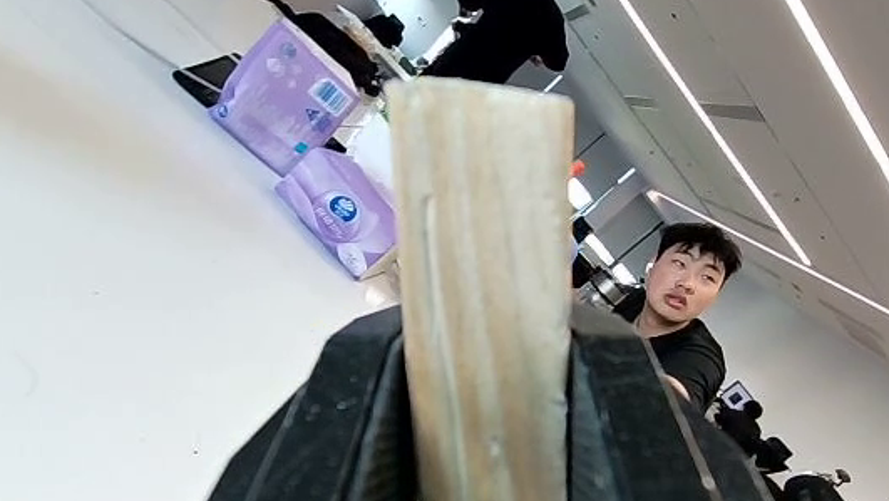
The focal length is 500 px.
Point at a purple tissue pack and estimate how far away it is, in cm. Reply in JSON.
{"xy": [287, 99], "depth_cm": 48.0}
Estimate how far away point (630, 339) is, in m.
0.071
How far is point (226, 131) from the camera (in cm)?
49.1
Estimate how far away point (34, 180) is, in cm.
25.0
